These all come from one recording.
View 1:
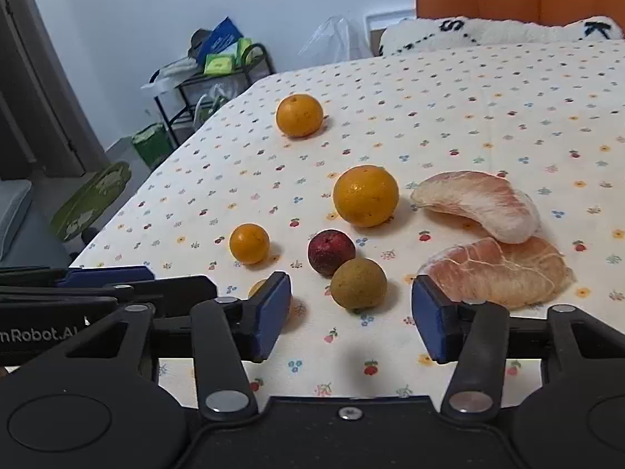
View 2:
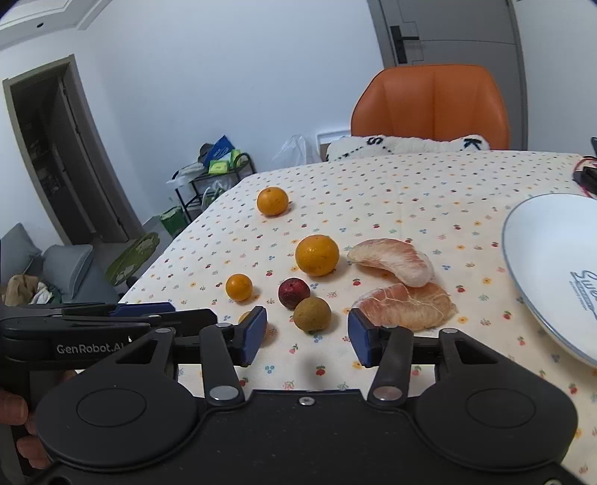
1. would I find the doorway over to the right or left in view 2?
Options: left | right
left
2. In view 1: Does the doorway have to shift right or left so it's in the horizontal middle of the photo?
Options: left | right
right
